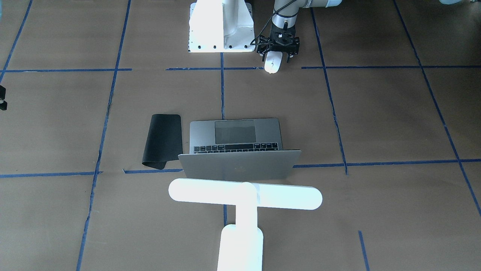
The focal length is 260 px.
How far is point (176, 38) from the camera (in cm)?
105.4
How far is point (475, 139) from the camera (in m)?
0.922
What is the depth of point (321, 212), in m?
0.789
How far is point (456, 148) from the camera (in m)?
0.901
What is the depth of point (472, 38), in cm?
112.7
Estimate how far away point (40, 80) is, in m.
0.938
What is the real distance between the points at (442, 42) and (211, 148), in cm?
109.2
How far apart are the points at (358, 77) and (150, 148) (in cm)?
81.5
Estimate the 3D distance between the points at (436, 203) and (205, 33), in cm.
101.2
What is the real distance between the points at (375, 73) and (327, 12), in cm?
35.5
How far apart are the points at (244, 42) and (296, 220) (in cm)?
69.6
